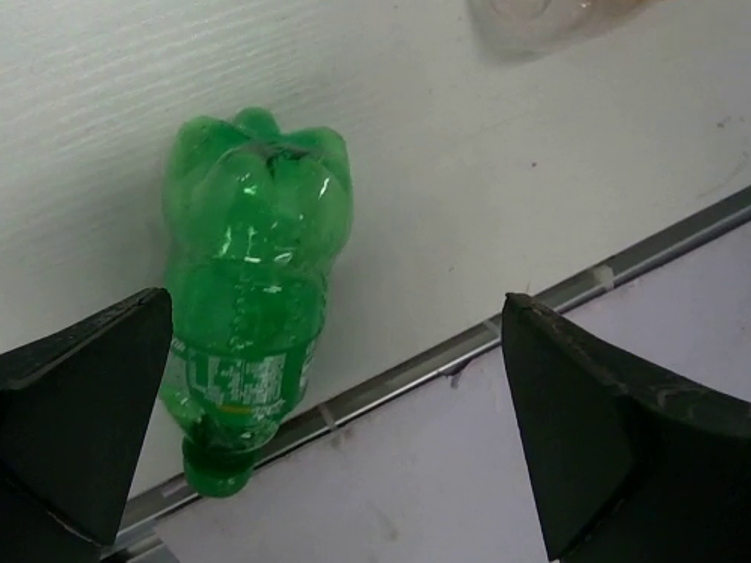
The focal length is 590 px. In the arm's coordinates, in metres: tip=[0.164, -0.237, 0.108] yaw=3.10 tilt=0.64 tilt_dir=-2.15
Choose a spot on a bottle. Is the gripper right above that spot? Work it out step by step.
Bottle: pixel (257, 199)
Spot straight below the gripper: (295, 252)
Offset right in the picture: about -0.011 m
Offset up in the picture: about 0.019 m
Picture right, in the arm's axes = (cos(yaw), sin(yaw)) = (cos(3.10), sin(3.10)) = (-0.999, 0.042)
Picture up, in the arm's axes = (-sin(yaw), cos(yaw)) = (-0.042, -0.999)
Move = offset right * picture right + offset up * picture up = -0.011 * (-0.999, 0.042) + 0.019 * (-0.042, -0.999) = (0.010, -0.019) m
Goal = tip + move = (0.164, -0.237) + (0.010, -0.019) = (0.174, -0.256) m
Distance to move = sqrt(0.010^2 + (-0.019)^2) = 0.021 m
Lined up (within 0.02 m)? 0.021 >= 0.02, so no
